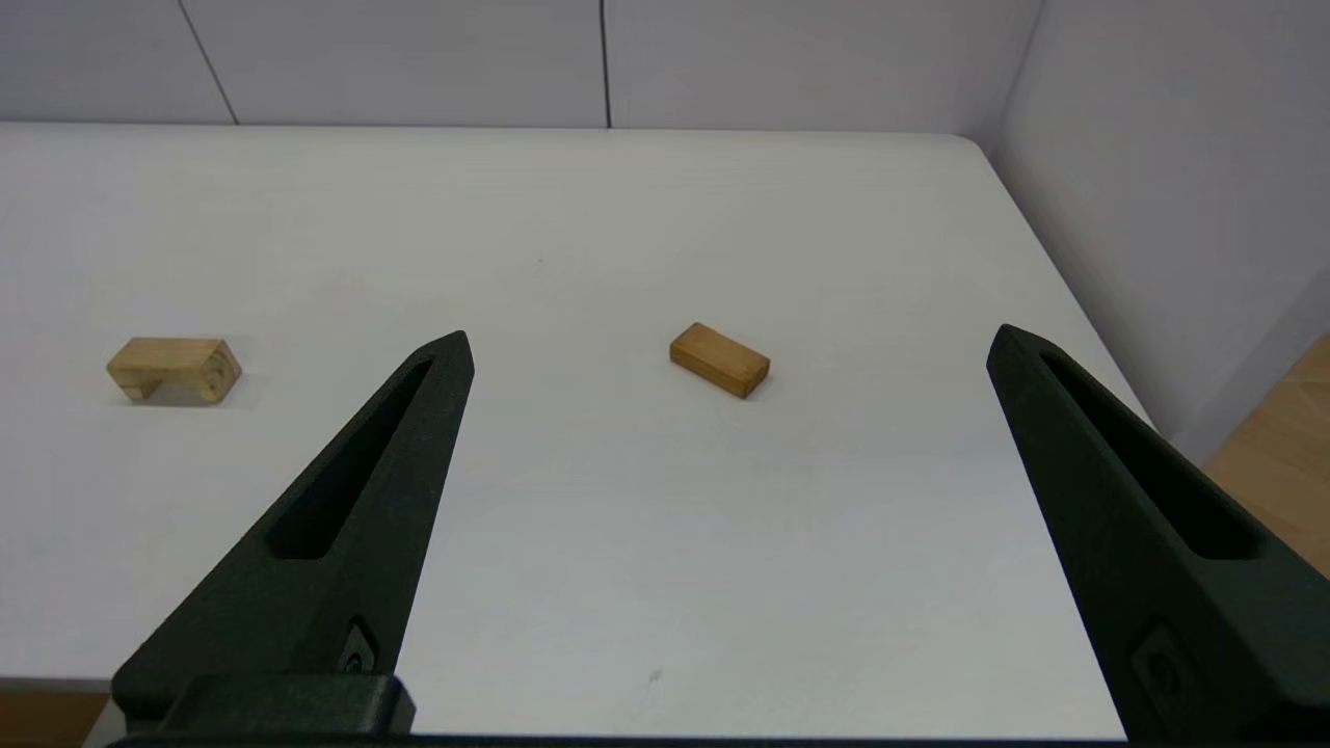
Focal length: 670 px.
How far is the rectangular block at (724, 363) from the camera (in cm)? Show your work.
Actual size ≈ 6.3 cm
Endpoints: (676, 338), (760, 381)
Size in pixels = sqrt((760 - 676)^2 + (381 - 338)^2) = 94 px
Depth = focal length * actual size / size in pixels = 670 * 6.3 / 94 = 44.9 cm
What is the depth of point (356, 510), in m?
0.08
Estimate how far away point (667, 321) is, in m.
0.48
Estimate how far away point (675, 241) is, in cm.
55.9
